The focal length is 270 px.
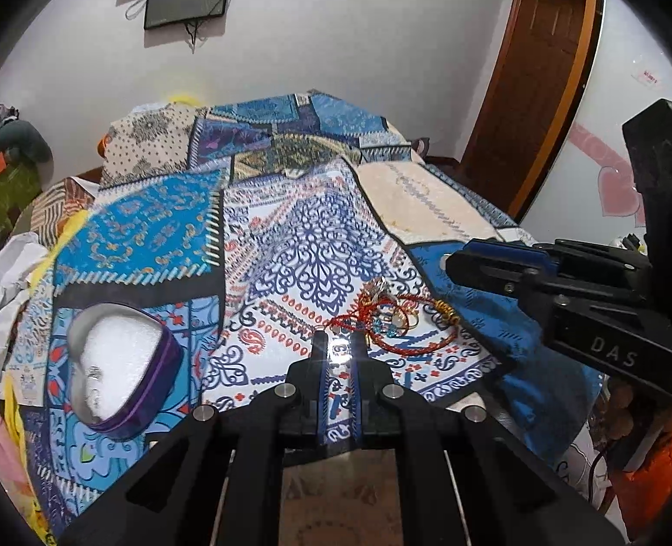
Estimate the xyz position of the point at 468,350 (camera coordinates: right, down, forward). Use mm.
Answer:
(80, 47, 141)

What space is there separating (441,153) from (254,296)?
2.306 m

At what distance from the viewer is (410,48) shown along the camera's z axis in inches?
46.16

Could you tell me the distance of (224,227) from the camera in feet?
0.863

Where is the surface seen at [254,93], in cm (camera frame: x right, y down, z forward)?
(-43.9, -95.7, 114.2)

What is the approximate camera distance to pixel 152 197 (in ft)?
0.958

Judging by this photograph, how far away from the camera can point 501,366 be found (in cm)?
12.6

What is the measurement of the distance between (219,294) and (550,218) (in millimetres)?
1306

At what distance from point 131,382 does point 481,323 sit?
0.233 metres

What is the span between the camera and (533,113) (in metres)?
1.161

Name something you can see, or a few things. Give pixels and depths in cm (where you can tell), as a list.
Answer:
- heart-shaped box [119, 366]
- patchwork bedspread [297, 236]: 20.8 cm

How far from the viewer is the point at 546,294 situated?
0.079 meters

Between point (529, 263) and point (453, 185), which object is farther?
point (453, 185)

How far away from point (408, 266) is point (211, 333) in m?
0.163

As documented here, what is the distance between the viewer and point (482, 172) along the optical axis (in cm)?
178.1

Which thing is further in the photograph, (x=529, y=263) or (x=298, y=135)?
(x=298, y=135)

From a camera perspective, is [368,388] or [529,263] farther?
[529,263]

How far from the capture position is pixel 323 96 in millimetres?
700
